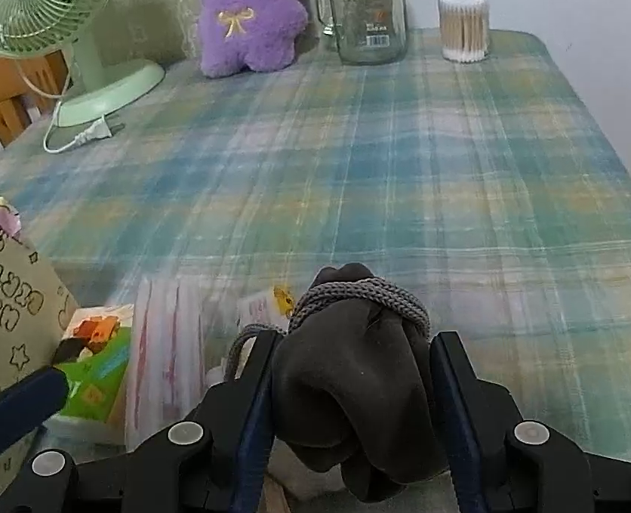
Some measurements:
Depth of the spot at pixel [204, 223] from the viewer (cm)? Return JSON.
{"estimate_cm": 31.4}

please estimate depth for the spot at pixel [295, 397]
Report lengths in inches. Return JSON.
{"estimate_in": 4.0}

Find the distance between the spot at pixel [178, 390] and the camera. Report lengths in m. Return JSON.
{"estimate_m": 0.177}

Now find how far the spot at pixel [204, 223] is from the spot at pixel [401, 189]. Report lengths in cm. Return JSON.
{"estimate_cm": 13.6}

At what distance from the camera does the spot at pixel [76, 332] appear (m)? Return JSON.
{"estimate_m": 0.224}

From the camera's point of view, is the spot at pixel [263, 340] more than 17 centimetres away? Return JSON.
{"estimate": false}

